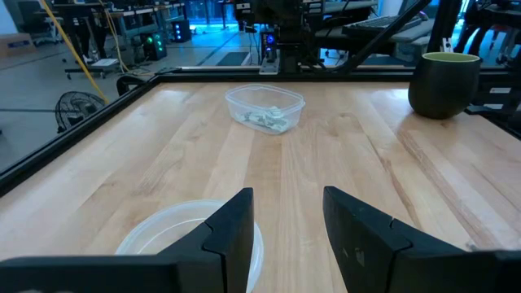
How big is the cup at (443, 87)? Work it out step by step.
Physical span ~ 12.4 cm
Endpoints: (439, 118), (448, 53)
Span in pixels = sqrt((448 - 439)**2 + (118 - 53)**2) = 66 px
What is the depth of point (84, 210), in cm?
29.9
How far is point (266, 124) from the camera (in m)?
0.458
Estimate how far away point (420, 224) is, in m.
0.266
